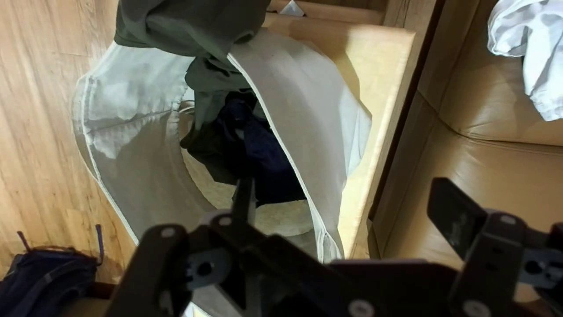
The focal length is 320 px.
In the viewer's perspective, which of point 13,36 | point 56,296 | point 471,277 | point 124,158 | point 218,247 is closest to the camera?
point 471,277

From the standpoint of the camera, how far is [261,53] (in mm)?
403

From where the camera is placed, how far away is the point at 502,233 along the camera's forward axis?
0.360 ft

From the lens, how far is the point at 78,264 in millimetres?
1667

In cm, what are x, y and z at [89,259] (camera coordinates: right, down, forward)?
(-103.5, 53.1, 172.0)

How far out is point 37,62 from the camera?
4.008 feet

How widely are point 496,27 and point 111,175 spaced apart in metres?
0.71

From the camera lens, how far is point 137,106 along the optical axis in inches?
19.74

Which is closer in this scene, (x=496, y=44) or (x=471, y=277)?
(x=471, y=277)

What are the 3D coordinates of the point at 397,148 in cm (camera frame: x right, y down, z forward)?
(41.9, -4.1, 118.7)

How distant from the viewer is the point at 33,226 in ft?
5.41

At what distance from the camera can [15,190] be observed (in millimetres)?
1545

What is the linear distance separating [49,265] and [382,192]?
1.68 metres

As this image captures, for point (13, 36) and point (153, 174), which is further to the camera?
point (13, 36)

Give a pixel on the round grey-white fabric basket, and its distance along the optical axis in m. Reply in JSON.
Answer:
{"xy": [303, 105], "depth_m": 0.454}

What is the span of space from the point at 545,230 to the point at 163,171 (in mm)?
983

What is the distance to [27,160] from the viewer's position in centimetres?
145.3

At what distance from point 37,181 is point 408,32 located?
5.501 feet
